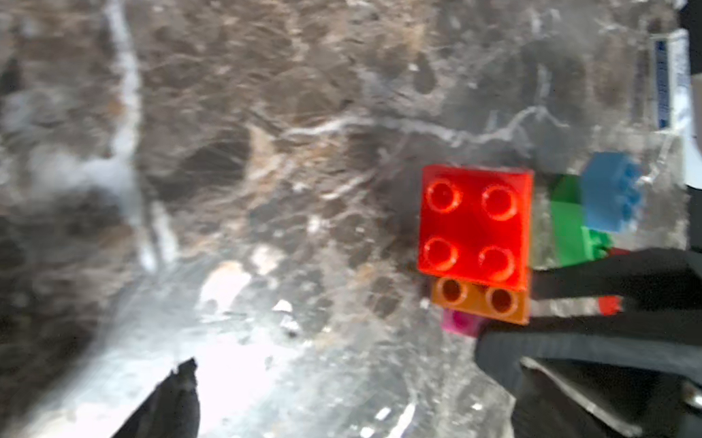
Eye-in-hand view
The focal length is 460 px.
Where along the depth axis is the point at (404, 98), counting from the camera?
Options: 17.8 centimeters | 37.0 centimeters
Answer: 17.8 centimeters
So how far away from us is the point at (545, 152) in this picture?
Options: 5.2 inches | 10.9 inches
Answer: 10.9 inches
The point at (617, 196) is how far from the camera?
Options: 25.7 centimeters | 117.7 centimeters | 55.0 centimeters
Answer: 25.7 centimeters
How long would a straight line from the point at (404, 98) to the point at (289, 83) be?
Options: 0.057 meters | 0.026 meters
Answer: 0.057 meters
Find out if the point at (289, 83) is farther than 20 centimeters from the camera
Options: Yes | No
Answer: No
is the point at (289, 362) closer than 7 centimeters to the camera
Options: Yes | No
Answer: No
